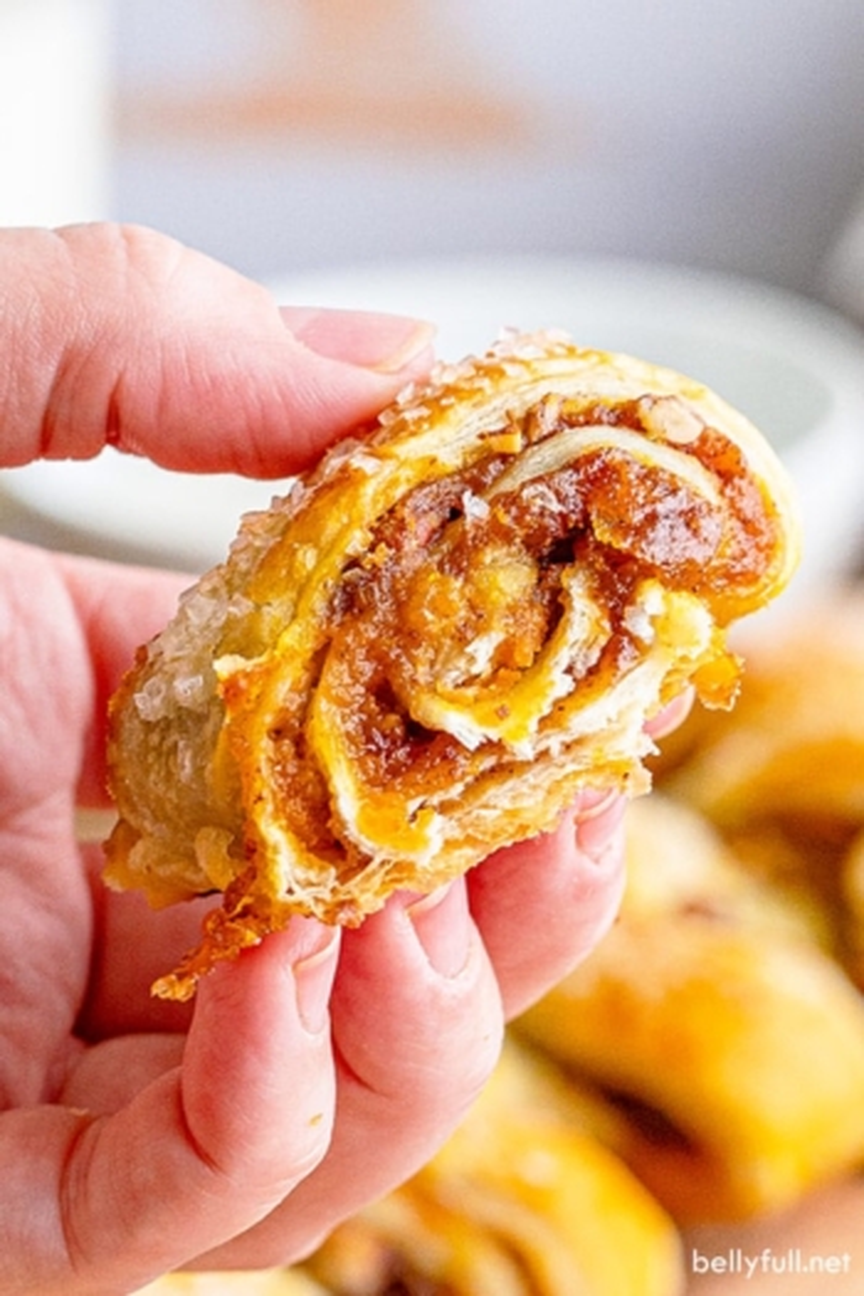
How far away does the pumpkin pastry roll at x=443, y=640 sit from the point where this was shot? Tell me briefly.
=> The pumpkin pastry roll at x=443, y=640 lies at roughly 0.212 meters from the camera.
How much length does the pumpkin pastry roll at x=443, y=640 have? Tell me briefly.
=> From one end to the other, the pumpkin pastry roll at x=443, y=640 is roughly 0.068 meters.
